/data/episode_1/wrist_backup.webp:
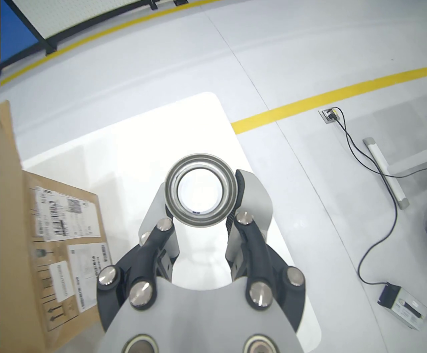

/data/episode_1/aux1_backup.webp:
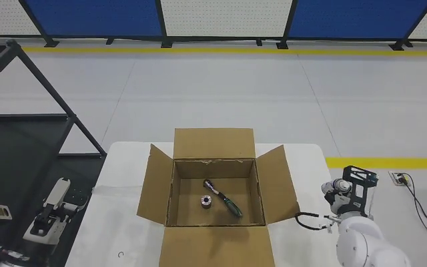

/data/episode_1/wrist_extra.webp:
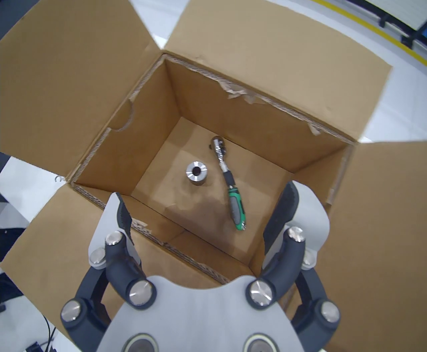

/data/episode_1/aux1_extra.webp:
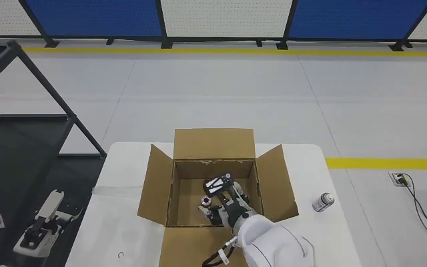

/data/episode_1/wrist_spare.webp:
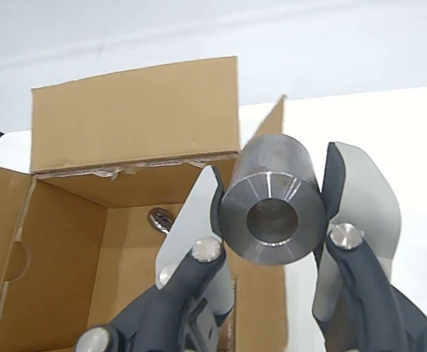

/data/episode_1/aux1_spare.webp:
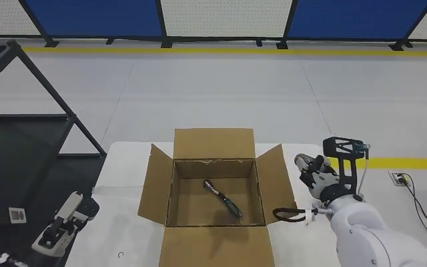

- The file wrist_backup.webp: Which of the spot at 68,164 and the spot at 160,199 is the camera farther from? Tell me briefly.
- The spot at 68,164, I'd say.
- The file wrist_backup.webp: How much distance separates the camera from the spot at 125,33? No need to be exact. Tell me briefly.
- Around 59 inches.
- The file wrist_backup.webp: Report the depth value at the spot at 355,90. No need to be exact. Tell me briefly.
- That's 44 inches.
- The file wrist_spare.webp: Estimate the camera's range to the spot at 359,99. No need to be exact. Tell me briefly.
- 19 inches.
